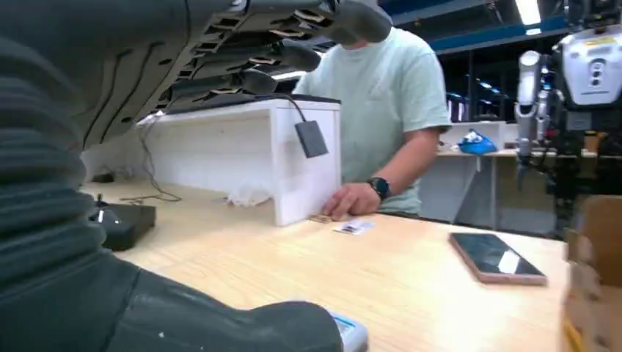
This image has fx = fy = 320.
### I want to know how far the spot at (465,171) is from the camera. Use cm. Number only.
277.4

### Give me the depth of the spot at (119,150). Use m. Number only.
1.476

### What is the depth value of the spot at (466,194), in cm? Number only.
278.5

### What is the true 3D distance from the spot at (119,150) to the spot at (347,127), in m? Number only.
1.143

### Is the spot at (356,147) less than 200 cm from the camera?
Yep

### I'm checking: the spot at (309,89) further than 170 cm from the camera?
Nope

